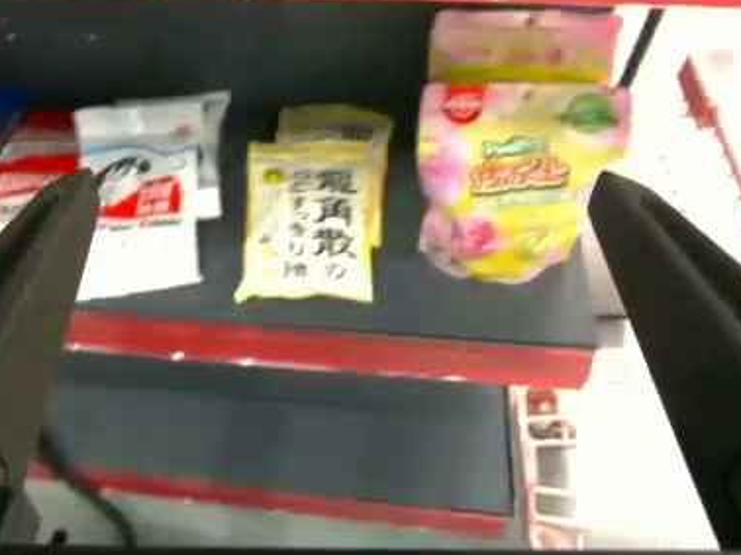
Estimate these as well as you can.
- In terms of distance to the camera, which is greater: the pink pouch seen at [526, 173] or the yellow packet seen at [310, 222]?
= yellow packet
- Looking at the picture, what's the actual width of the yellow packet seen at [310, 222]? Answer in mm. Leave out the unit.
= 122
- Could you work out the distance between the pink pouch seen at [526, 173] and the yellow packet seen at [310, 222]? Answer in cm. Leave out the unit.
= 21.8
